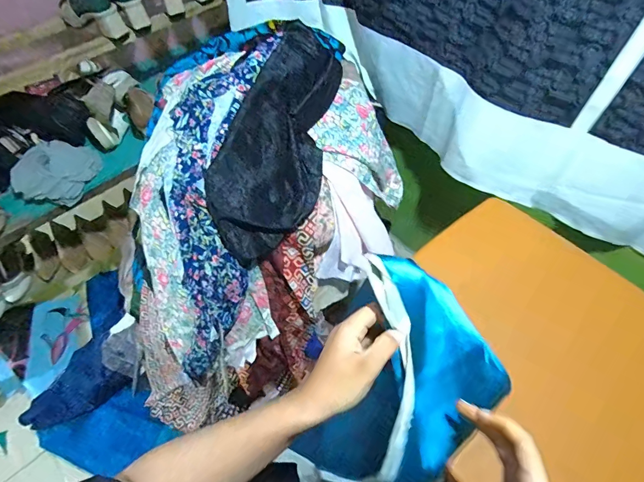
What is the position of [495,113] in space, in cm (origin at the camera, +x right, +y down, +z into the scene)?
(38.4, -28.3, 79.9)

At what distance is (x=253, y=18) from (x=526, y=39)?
735mm

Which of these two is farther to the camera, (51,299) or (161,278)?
(51,299)

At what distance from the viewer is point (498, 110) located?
2.605 ft

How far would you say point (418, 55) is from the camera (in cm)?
90.4

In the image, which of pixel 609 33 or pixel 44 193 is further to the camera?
pixel 44 193

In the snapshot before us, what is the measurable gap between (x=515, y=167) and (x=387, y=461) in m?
0.776

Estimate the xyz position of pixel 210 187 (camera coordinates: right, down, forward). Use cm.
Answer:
(-19.7, -9.5, 64.2)

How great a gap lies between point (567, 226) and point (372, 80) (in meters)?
0.666

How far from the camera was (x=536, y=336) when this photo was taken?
1.857 feet

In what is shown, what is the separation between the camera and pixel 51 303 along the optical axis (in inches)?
56.46

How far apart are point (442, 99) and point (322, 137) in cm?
35.3

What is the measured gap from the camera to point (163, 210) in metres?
0.722

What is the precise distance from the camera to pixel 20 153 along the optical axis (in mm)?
991

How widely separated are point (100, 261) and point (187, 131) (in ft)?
3.479

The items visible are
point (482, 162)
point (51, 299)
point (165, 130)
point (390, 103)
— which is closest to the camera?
point (165, 130)

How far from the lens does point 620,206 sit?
30.97 inches

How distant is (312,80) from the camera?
29.16 inches

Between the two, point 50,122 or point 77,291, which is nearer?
point 50,122

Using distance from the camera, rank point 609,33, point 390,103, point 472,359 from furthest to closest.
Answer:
point 390,103 → point 609,33 → point 472,359

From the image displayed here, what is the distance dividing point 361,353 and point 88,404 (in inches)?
47.92

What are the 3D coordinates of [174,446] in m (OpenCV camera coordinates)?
(-0.140, 0.195, 0.342)

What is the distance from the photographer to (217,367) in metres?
0.909
